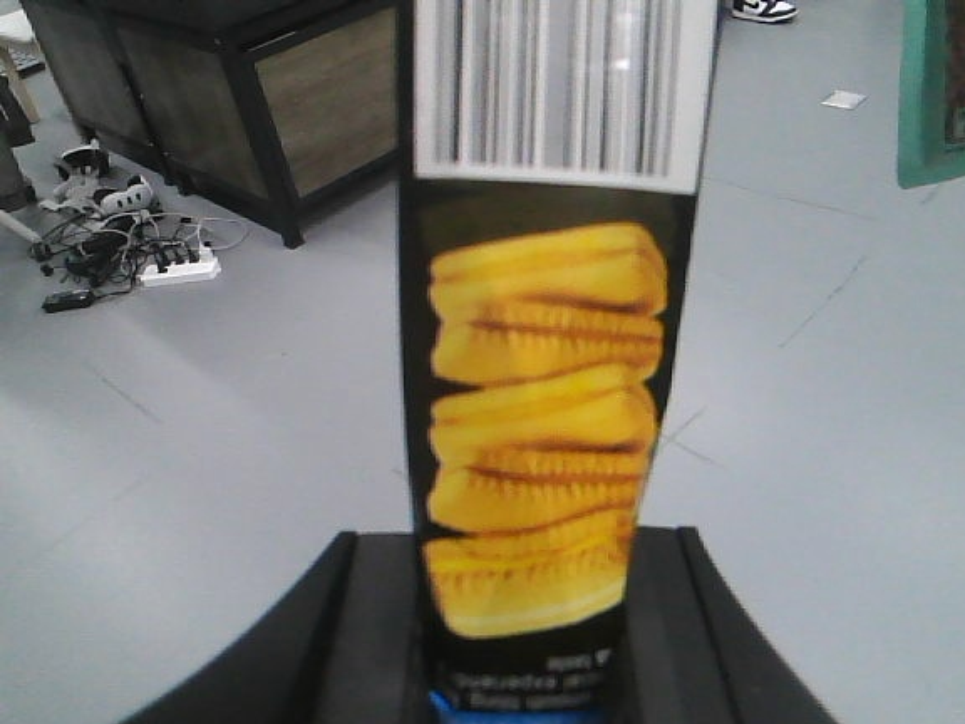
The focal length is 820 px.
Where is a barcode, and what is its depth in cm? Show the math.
Pixel: (538, 91)
Edge pixels: (416, 96), (707, 96)
Size in pixels = 707 - 416 = 291 px
Real size ≈ 2.6 cm
Distance = focal length * real size / size in pixels = 820 * 2.6 / 291 = 7.3 cm
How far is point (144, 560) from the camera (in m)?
1.57
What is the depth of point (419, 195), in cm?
7.5
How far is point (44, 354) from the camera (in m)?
2.15
